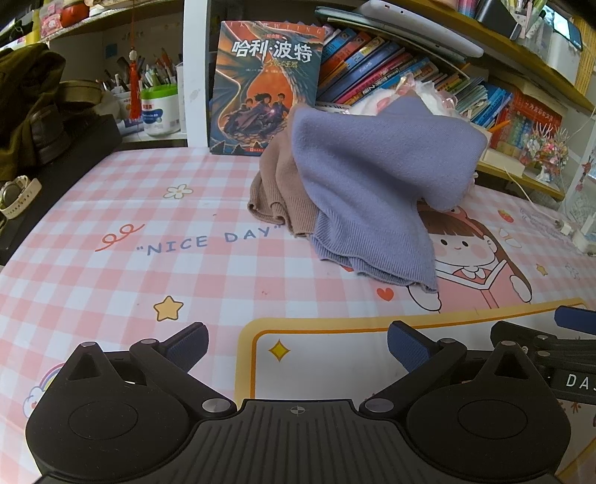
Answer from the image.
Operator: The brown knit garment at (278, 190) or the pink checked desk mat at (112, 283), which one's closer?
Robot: the pink checked desk mat
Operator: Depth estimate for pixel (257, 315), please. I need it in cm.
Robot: around 21.3 centimetres
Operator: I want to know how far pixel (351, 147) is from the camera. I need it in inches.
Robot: around 9.3 inches
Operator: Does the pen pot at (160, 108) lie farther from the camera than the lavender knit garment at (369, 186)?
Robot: yes
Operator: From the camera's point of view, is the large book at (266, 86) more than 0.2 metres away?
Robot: yes
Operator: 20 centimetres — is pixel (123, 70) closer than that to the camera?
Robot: no
